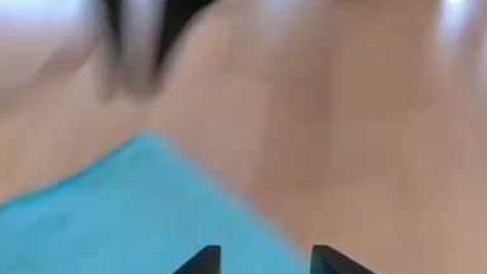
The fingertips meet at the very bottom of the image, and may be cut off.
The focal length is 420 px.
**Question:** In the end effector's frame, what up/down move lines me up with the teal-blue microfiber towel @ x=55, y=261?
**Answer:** It's 6 centimetres down.

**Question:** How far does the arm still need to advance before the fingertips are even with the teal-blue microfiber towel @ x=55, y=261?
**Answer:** Roughly 12 centimetres ahead of the tips.

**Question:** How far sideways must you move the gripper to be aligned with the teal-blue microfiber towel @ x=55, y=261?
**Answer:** Best guess: 11 centimetres left.

